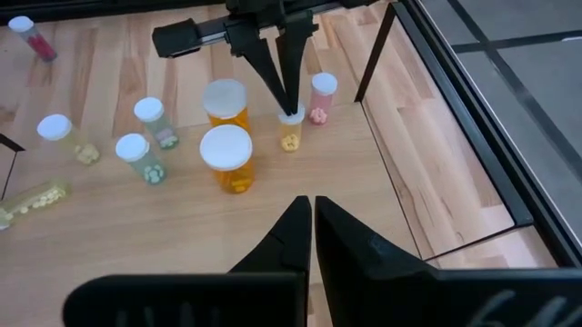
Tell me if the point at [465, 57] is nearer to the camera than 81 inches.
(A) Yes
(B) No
A
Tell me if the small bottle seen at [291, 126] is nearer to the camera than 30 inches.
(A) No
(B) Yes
B
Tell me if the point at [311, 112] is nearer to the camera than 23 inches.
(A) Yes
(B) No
A
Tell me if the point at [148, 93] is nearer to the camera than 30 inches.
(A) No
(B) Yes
B
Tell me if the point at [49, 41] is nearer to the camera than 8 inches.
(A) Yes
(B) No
B
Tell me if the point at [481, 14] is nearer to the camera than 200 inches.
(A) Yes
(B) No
A
